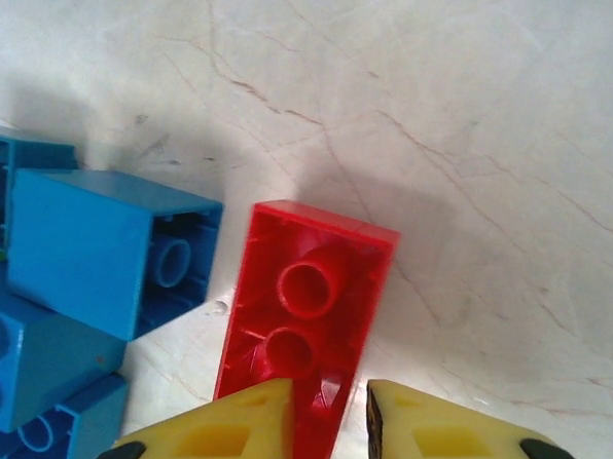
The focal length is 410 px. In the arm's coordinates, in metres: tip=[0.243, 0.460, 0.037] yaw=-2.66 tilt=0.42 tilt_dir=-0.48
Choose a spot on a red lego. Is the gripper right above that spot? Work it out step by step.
Red lego: pixel (310, 309)
Where the gripper would land: (332, 396)
Offset right in the picture: about -0.003 m
Offset up in the picture: about 0.023 m
Picture right, in the arm's axes = (cos(yaw), sin(yaw)) = (cos(-2.66), sin(-2.66)) = (-0.886, -0.463)
Picture up, in the arm's axes = (-sin(yaw), cos(yaw)) = (0.463, -0.886)
Move = offset right * picture right + offset up * picture up = -0.003 * (-0.886, -0.463) + 0.023 * (0.463, -0.886) = (0.013, -0.019) m
Target = tip + move = (0.243, 0.460) + (0.013, -0.019) = (0.256, 0.441) m
Distance to move = sqrt(0.013^2 + (-0.019)^2) = 0.023 m
Lined up (within 0.02 m)? 0.023 >= 0.02, so no
